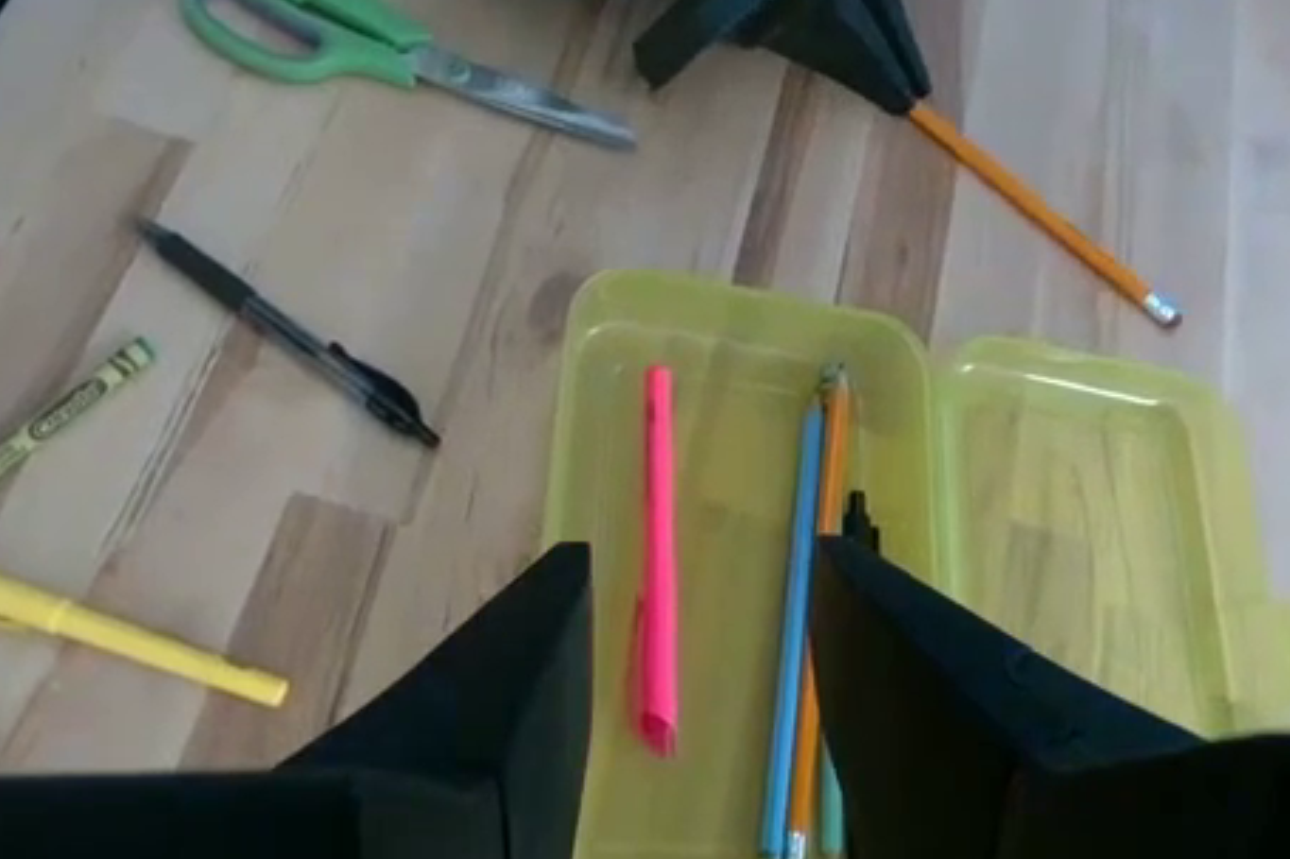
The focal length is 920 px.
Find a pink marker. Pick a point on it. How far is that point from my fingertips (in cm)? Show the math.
Where the fingertips would meet: at (698, 572), depth ≈ 10.9 cm
Pink marker: at (653, 559), depth ≈ 32.0 cm
Ahead = object depth - fingertip depth = 32.0 - 10.9 = 21.1 cm
Right of the fingertips ≈ 0.5 cm
Down from the fingertips ≈ 3.2 cm
Total distance = √(ahead² + right² + down²) = √(21.1² + 0.5² + 3.2²) = 21.3 cm
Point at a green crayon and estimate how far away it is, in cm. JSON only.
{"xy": [43, 429], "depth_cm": 31.1}
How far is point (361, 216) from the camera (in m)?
0.36
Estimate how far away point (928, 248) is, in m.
0.40
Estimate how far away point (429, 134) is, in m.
0.38
